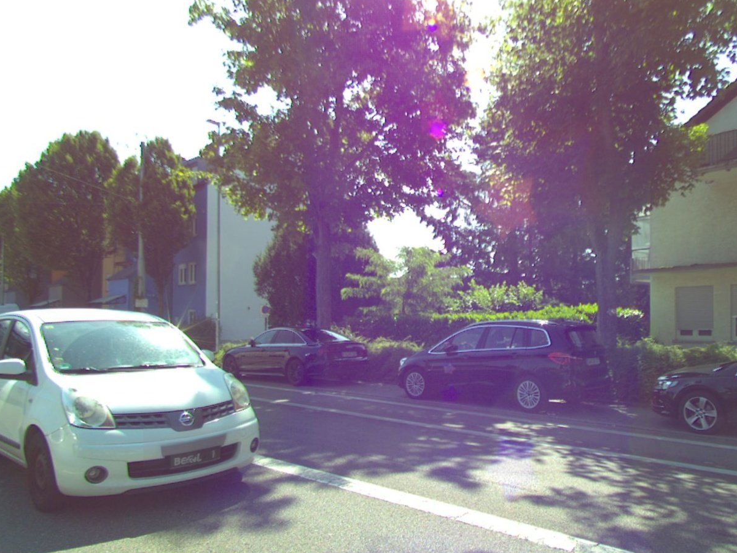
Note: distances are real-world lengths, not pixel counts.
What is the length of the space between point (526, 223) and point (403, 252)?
581 inches

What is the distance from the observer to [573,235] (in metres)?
35.0

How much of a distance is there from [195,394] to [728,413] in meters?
7.01

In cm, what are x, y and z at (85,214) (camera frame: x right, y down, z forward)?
(-1713, -364, 4017)

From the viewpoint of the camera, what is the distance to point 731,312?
1747 cm

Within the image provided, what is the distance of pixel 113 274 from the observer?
45886mm

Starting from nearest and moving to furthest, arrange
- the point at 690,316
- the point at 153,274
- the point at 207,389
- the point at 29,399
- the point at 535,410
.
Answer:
the point at 29,399, the point at 207,389, the point at 535,410, the point at 690,316, the point at 153,274

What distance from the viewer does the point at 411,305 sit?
2264cm

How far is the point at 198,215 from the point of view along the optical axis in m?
36.9

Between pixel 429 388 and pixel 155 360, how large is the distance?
281 inches

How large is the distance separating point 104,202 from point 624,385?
36657 millimetres

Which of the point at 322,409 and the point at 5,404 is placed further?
the point at 322,409

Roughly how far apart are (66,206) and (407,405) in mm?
34472

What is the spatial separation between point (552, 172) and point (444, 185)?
22.9 feet

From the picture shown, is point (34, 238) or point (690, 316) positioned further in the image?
point (34, 238)

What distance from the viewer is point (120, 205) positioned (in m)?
34.2

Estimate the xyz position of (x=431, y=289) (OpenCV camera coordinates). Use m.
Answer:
(2.66, 0.51, 25.13)

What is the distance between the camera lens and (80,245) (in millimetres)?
39989

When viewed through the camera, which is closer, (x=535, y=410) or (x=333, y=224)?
(x=535, y=410)

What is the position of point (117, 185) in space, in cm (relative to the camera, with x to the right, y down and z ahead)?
(-1325, -466, 3490)

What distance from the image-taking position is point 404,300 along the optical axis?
73.8 feet

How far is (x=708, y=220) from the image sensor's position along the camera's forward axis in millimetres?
18247

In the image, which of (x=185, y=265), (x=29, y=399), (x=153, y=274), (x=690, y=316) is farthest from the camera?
(x=185, y=265)
